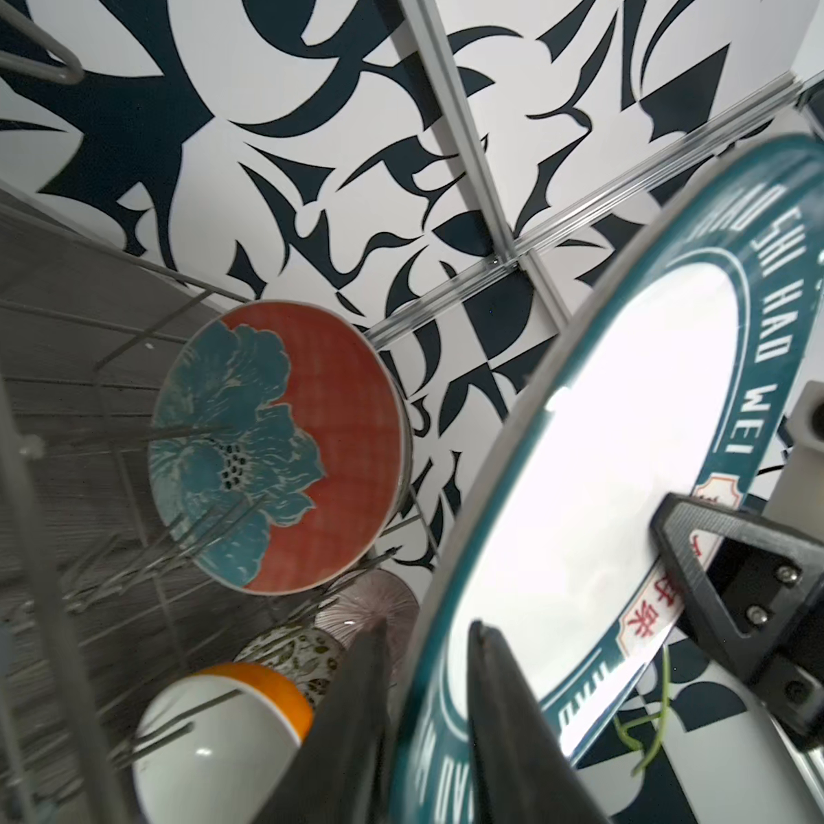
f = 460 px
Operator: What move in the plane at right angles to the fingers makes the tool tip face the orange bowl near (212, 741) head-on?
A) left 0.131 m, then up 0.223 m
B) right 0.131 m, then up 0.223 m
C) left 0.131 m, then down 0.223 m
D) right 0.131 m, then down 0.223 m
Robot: C) left 0.131 m, then down 0.223 m
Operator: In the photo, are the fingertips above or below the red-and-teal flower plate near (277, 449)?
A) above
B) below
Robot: B) below
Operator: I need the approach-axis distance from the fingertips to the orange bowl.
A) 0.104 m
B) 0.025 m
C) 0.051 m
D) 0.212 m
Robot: A) 0.104 m
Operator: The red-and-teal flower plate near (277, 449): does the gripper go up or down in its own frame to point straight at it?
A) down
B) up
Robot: A) down
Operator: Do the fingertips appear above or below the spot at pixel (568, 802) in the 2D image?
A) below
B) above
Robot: B) above
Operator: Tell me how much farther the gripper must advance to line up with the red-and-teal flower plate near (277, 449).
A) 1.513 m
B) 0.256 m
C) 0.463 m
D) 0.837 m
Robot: B) 0.256 m
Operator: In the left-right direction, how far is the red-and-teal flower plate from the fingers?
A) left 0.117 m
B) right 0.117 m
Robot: A) left 0.117 m
